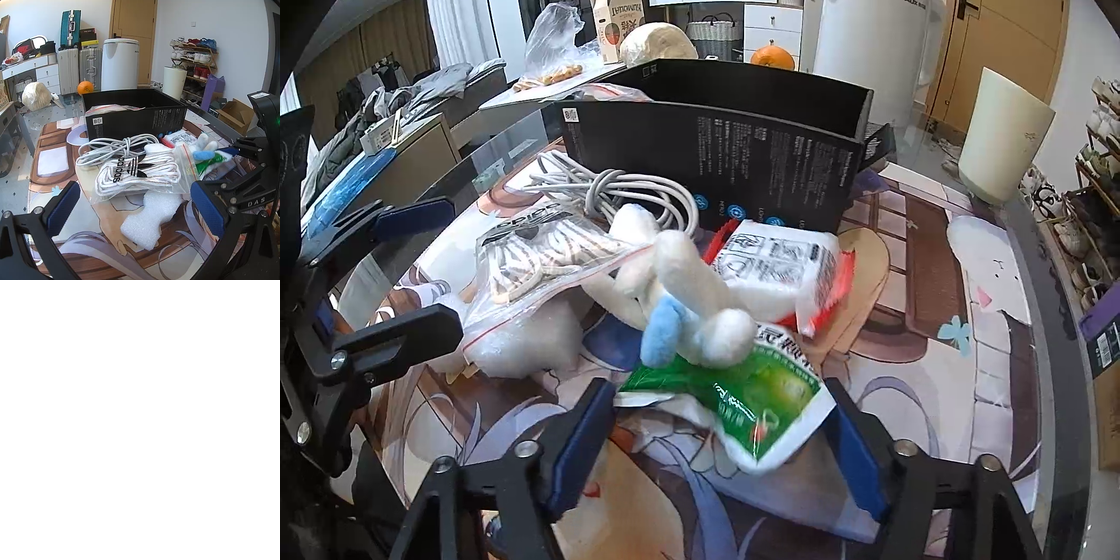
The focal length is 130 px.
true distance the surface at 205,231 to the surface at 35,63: 2.097 m
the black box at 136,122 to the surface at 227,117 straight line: 1.234 m
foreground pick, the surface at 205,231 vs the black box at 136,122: the surface at 205,231
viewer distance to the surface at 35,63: 1.117 m
